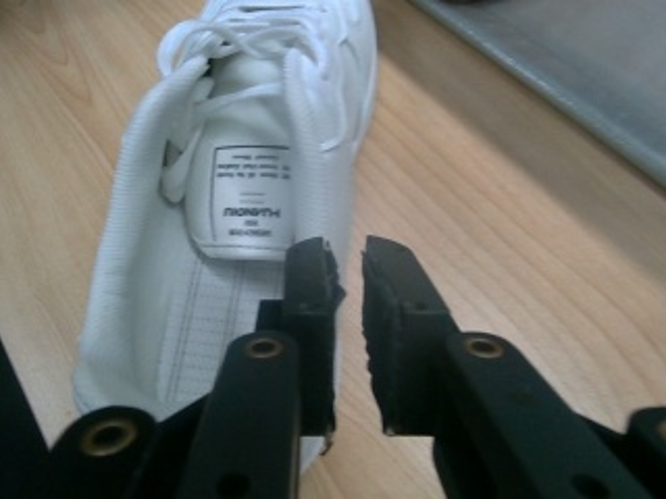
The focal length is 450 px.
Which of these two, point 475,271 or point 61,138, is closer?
point 475,271

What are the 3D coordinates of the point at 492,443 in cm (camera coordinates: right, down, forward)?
(1.9, 2.3, 5.5)

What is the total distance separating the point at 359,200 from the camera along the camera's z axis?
234 mm

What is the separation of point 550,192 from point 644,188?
0.149 ft

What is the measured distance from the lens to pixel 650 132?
0.796ft

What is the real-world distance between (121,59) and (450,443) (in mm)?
300

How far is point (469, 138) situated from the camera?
0.25m

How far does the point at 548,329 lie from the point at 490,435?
0.17m

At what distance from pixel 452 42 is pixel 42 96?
254 millimetres

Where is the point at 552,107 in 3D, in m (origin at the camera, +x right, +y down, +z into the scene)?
(0.120, -0.078, 0.255)

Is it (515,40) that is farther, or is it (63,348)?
(515,40)

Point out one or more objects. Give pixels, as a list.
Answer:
- white sneaker [252, 134]

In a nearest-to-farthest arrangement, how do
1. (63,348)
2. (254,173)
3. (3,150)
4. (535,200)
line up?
1. (254,173)
2. (63,348)
3. (535,200)
4. (3,150)

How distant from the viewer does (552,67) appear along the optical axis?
262 millimetres

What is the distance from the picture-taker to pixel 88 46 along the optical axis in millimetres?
286

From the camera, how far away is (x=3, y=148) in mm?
254

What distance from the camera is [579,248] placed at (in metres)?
0.22

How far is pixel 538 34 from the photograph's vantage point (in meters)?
0.27
